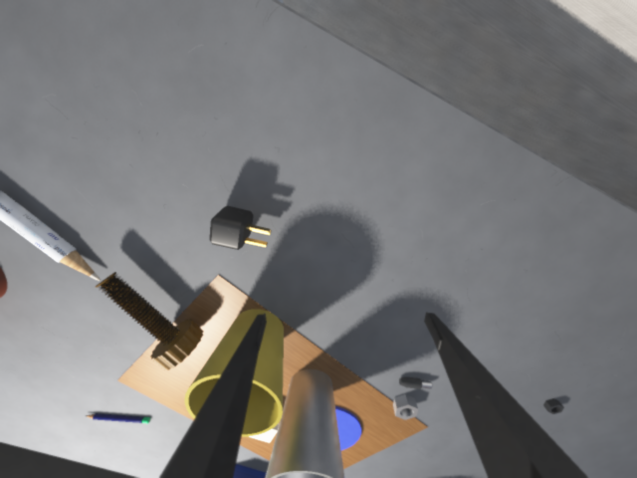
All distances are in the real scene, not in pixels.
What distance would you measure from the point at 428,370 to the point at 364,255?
0.577 feet

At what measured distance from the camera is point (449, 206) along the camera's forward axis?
0.752 ft

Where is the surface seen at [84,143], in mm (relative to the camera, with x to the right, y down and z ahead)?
(-189, -77, 216)

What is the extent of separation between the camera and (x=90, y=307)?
29.0cm

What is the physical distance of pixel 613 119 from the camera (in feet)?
1.168

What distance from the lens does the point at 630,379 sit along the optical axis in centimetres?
31.2

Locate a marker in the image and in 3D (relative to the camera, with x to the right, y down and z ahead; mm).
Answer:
[42,235], at (-245, -3, 238)

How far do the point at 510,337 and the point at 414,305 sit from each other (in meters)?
0.116

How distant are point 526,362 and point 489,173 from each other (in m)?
0.235

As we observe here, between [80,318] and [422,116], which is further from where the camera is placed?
[80,318]

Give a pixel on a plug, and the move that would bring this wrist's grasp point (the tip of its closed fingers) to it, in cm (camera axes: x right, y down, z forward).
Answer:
(414, 382), offset (10.0, 13.3, 19.5)

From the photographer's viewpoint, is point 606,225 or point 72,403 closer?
point 606,225

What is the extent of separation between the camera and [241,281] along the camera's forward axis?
0.269 metres

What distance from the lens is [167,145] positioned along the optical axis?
0.215m

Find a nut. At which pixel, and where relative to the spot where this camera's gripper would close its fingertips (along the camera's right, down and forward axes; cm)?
[405, 402], offset (9.4, 16.4, 20.7)

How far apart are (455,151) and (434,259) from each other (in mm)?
97

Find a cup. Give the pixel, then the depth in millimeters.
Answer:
[264,376], 209 millimeters

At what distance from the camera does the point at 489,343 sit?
0.294 metres

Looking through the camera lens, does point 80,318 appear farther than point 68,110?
Yes

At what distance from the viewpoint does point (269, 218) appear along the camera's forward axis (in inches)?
9.42

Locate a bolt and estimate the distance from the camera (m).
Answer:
(155, 323), 0.258 m

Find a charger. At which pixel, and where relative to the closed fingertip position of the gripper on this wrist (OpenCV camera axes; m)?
[235, 228], offset (-0.076, -0.042, 0.089)

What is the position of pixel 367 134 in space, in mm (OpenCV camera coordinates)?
(38, -80, 207)
